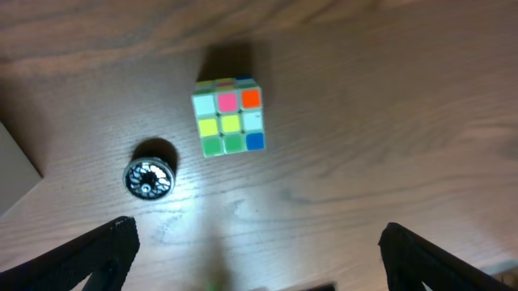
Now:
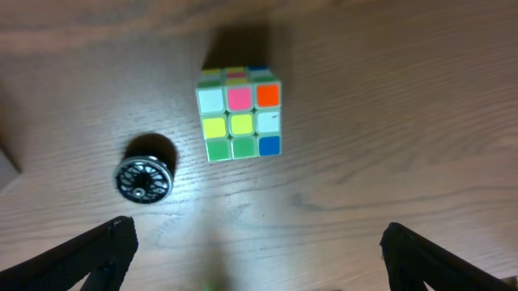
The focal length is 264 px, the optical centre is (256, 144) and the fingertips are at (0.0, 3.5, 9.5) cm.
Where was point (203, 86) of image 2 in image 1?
[197, 93]
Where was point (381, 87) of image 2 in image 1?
[351, 90]
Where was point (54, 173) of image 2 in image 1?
[71, 177]
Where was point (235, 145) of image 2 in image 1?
[226, 141]
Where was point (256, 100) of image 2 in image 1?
[242, 103]
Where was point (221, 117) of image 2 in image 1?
[214, 118]
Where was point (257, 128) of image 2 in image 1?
[244, 126]
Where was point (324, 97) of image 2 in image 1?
[302, 100]
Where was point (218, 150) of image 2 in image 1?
[212, 146]
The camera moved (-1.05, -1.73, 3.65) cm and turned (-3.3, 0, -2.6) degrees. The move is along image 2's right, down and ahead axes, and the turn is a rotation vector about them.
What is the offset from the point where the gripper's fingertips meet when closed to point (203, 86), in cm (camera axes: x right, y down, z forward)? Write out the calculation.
In image 1: (197, 93)
Lens distortion: small
With the camera's turn undone = (197, 93) rotated by (3.3, 0, 2.6) degrees = (199, 74)
Parallax in y = 74 − 86 = -12 px
Pixels from centre = 74 − 144 = -70 px
Depth = (focal length × move down − pixels from centre × move ahead) / parallax = (264 × (-1.73) − (-70) × 3.65) / (-12) = (-456.72 − (-255.5)) / (-12) = -201.22 / (-12) = 16.8 cm
Right of the camera = (x − centre x) × depth / focal length = (203 − 256) × 16.8 / 264 = -3.4 cm
Down from the camera = (y − centre y) × depth / focal length = (86 − 144) × 16.8 / 264 = -3.7 cm
Offset = (right, down, depth) − fingertips = (-3.4, -3.7, 16.8) − (0.0, 3.5, 9.5) = (-3.4, -7.2, 7.3) cm
Between the fingers? no
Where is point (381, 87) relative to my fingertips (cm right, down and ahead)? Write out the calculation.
In image 1: (351, 90)
Lens distortion: small
With the camera's turn undone = (351, 90) rotated by (3.3, 0, 2.6) degrees = (355, 78)
Parallax in x = 355 − 381 = -26 px
Pixels from centre = 355 − 256 = 99 px
Depth = (focal length × move right − pixels from centre × move ahead) / parallax = (264 × (-1.05) − 99 × 3.65) / (-26) = (-277.2 − 361.35) / (-26) = -638.55 / (-26) = 24.6 cm
Right of the camera = (x − centre x) × depth / focal length = (381 − 256) × 24.6 / 264 = 11.6 cm
Down from the camera = (y − centre y) × depth / focal length = (87 − 144) × 24.6 / 264 = -5.3 cm
Offset = (right, down, depth) − fingertips = (11.6, -5.3, 24.6) − (0.0, 3.5, 9.5) = (11.6, -8.8, 15.1) cm
Between the fingers? no
